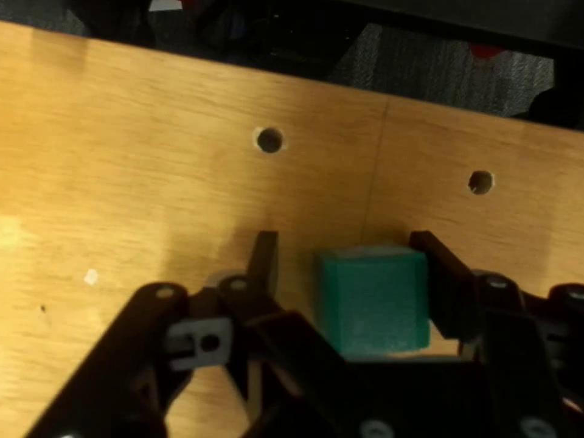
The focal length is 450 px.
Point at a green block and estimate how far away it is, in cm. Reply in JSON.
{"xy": [373, 302], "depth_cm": 14.5}
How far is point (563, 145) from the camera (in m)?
0.169
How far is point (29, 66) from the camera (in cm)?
15.7
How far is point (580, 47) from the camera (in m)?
0.169
